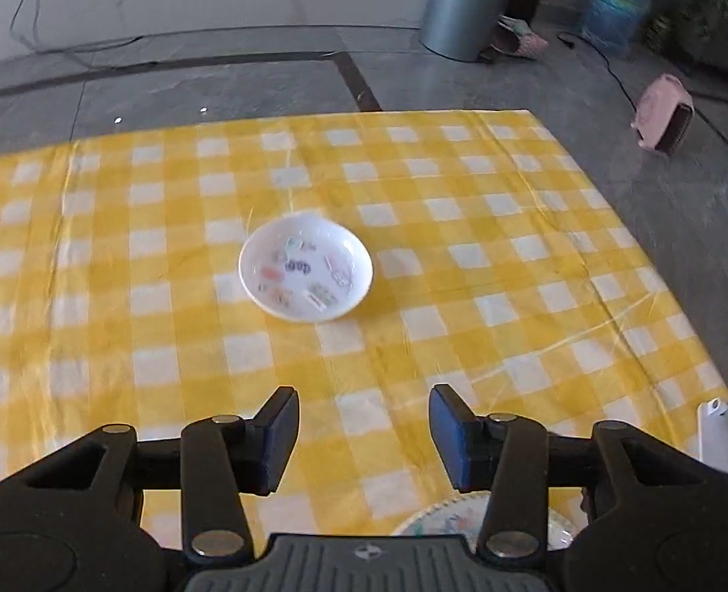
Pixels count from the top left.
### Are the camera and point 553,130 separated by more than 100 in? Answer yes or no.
No

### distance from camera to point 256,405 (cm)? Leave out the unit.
30.6

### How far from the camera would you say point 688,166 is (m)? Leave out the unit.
1.436

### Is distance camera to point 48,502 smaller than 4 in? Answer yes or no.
Yes

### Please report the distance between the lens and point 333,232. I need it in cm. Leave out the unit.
38.8

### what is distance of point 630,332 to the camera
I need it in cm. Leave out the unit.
39.5

